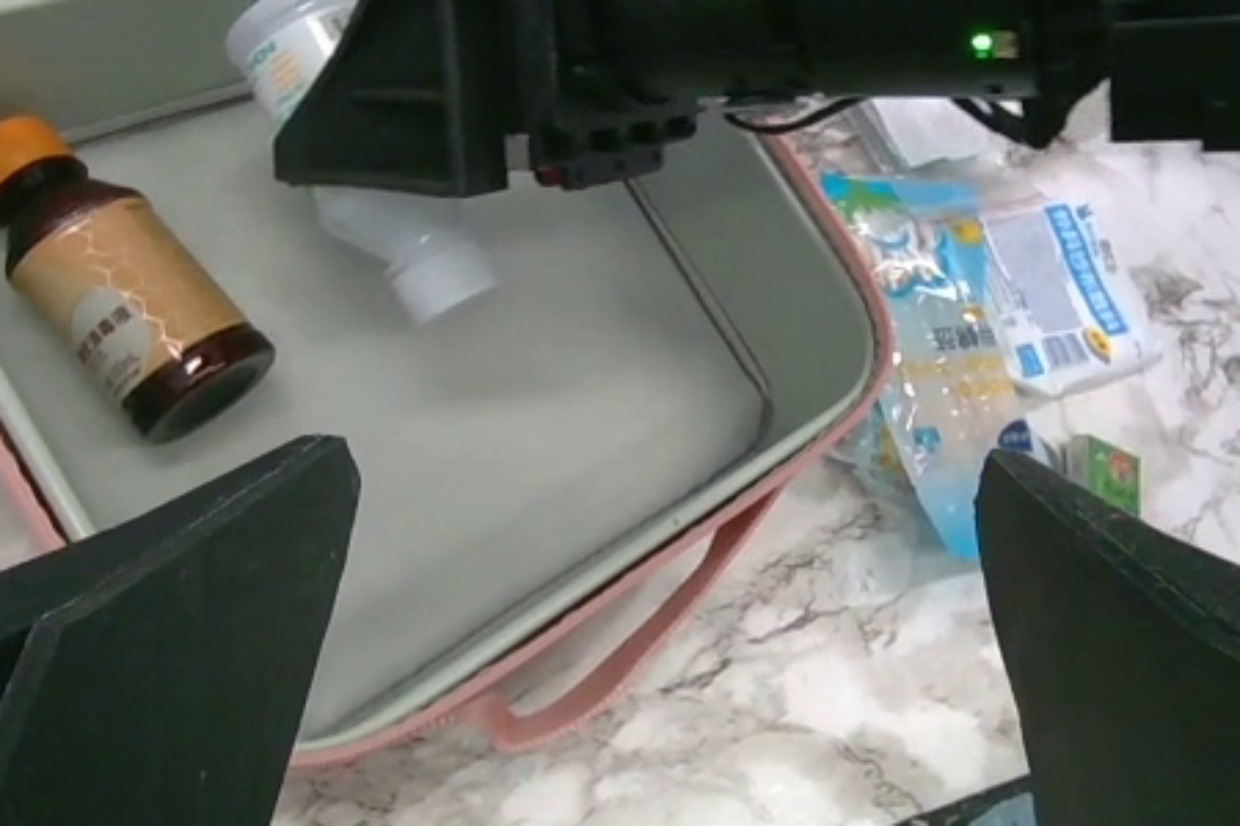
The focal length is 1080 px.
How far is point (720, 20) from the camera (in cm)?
23.6
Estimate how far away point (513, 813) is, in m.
0.34
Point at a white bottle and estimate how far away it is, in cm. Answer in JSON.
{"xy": [285, 39], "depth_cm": 30.6}
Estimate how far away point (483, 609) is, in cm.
35.7
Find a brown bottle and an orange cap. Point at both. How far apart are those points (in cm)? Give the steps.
Brown bottle: at (95, 260), depth ~ 29.7 cm
Orange cap: at (20, 139), depth ~ 30.8 cm
Gap across the image ~ 4.6 cm
Depth gap = 30.8 - 29.7 = 1.1 cm
Total distance = sqrt(gap across the image**2 + depth gap**2) = sqrt(4.6**2 + 1.1**2) = 4.7 cm
